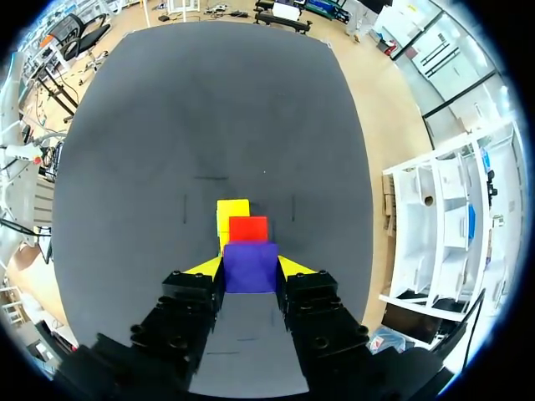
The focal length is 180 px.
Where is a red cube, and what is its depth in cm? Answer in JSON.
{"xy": [248, 228], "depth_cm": 13.3}
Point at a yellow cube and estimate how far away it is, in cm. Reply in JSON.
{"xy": [232, 211], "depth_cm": 16.5}
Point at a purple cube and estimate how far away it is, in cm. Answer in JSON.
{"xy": [249, 261], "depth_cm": 10.4}
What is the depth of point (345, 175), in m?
0.298
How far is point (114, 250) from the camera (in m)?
0.204
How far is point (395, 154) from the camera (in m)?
1.321
